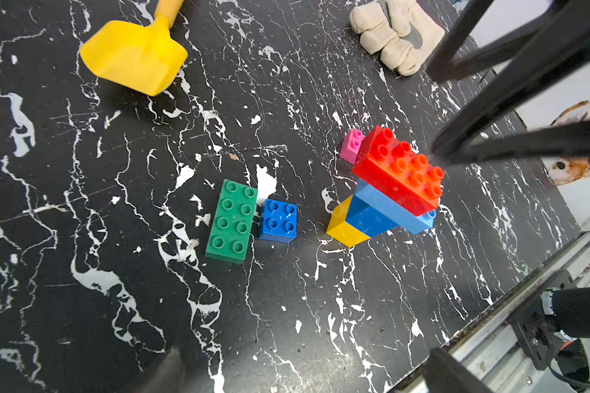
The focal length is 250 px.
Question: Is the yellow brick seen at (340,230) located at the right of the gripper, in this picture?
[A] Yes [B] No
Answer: A

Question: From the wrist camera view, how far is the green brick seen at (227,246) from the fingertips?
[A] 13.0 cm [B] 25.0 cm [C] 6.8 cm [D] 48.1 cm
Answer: A

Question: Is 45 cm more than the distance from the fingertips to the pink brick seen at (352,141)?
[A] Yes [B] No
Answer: A

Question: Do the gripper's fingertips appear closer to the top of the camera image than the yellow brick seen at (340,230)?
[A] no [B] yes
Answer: A

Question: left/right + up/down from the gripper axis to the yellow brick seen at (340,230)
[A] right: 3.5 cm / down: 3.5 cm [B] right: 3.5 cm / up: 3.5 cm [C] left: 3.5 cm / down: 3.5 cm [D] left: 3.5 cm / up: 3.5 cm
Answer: A

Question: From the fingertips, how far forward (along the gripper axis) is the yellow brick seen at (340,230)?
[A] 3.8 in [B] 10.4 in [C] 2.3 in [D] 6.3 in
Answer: D

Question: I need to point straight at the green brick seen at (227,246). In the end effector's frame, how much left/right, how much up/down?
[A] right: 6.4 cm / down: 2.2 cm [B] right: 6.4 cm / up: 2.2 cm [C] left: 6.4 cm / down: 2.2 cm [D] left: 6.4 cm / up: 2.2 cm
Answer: C

